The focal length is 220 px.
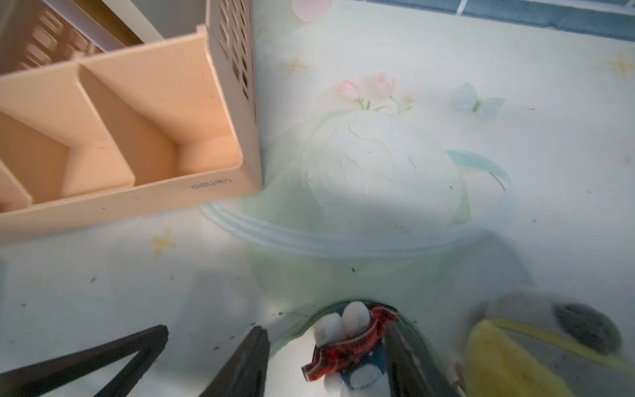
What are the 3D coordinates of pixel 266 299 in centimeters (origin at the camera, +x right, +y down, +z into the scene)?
(-4.3, 7.0, 17.7)

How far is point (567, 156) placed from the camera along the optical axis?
0.200 meters

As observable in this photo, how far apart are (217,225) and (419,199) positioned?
181mm

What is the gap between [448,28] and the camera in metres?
0.259

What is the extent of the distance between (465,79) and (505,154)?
0.087 metres

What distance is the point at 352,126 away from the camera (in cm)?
22.5

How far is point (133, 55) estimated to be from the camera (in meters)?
0.132

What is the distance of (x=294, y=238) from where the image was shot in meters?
0.192

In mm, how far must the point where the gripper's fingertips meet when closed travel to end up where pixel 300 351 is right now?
86

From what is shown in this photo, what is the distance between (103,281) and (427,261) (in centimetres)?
27.4

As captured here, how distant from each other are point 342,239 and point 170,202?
149 millimetres

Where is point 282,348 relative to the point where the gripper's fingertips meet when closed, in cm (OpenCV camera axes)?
(-2.9, 4.8, 7.0)

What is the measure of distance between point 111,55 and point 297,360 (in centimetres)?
21.8

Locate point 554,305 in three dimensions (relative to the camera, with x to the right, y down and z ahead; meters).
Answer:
(0.171, 0.067, 0.162)

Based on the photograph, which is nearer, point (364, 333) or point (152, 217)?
point (364, 333)

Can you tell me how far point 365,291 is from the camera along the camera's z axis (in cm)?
17.4

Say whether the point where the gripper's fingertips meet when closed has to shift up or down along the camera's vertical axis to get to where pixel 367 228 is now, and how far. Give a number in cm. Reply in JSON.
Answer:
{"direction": "up", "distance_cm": 3.3}

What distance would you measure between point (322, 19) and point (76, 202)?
0.302 metres

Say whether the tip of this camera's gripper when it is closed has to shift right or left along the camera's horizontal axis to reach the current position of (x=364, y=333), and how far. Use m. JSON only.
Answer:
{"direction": "right", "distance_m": 0.025}

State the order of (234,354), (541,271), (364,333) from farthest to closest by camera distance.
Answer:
(541,271), (364,333), (234,354)

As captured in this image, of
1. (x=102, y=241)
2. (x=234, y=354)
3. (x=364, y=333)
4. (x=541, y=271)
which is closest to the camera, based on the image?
(x=234, y=354)

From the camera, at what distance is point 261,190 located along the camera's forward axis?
0.208 metres

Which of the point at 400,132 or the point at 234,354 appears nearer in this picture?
the point at 234,354

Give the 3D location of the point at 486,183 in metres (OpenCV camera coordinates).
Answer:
(0.146, -0.019, 0.197)

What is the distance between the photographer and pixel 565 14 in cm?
25.4

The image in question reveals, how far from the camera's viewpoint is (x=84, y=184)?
188mm

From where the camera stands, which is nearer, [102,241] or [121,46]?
[121,46]
